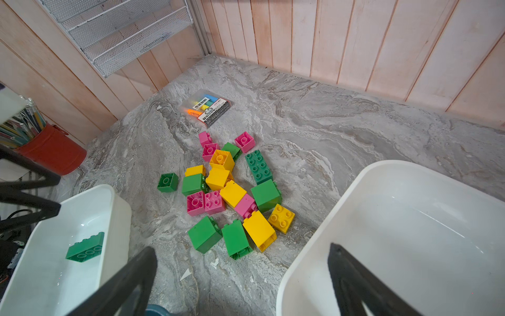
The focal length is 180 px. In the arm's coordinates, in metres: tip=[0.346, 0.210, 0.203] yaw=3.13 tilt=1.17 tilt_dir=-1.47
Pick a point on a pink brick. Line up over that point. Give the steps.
Pink brick: at (214, 203)
Spot straight below the gripper: (274, 288)
Gap right in the image ≈ -0.086 m
Gap up in the image ≈ 0.113 m
Image right, in the arm's axes = (cos(yaw), sin(yaw)) = (cos(3.13), sin(3.13)) = (-1.000, 0.012)
Image up, in the arm's axes = (-sin(yaw), cos(yaw)) = (-0.012, -1.000)
Move = gap right × image right + gap up × image up = -0.086 × (-1.000, 0.012) + 0.113 × (-0.012, -1.000) = (0.085, -0.114) m
Target = tip + move = (0.346, 0.210) + (0.085, -0.114) = (0.431, 0.096) m
Distance to move = √(0.085² + (-0.114)²) = 0.142 m
Lined up before the move (within 0.02 m)? 0.142 ≥ 0.02, so no
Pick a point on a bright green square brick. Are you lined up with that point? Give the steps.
Bright green square brick: at (267, 195)
Spot straight below the gripper: (274, 288)
Gap right in the image ≈ 0.006 m, after correcting for the viewing angle (in raw pixels, the point is left of the landing spot)
Gap up in the image ≈ 0.109 m
Image right, in the arm's axes = (cos(yaw), sin(yaw)) = (cos(3.13), sin(3.13)) = (-1.000, 0.012)
Image up, in the arm's axes = (-sin(yaw), cos(yaw)) = (-0.012, -1.000)
Move = gap right × image right + gap up × image up = 0.006 × (-1.000, 0.012) + 0.109 × (-0.012, -1.000) = (-0.007, -0.109) m
Target = tip + move = (0.346, 0.210) + (-0.007, -0.109) = (0.339, 0.101) m
Distance to move = √((-0.007)² + (-0.109)²) = 0.109 m
Lined up (within 0.02 m)? 0.109 ≥ 0.02, so no
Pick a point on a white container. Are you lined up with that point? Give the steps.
White container: at (51, 283)
Spot straight below the gripper: (274, 288)
Gap right in the image ≈ -0.385 m
Gap up in the image ≈ 0.014 m
Image right, in the arm's axes = (cos(yaw), sin(yaw)) = (cos(3.13), sin(3.13)) = (-1.000, 0.012)
Image up, in the arm's axes = (-sin(yaw), cos(yaw)) = (-0.012, -1.000)
Move = gap right × image right + gap up × image up = -0.385 × (-1.000, 0.012) + 0.014 × (-0.012, -1.000) = (0.385, -0.019) m
Target = tip + move = (0.346, 0.210) + (0.385, -0.019) = (0.731, 0.191) m
Distance to move = √(0.385² + (-0.019)²) = 0.385 m
Lined up (within 0.02 m)? 0.385 ≥ 0.02, so no
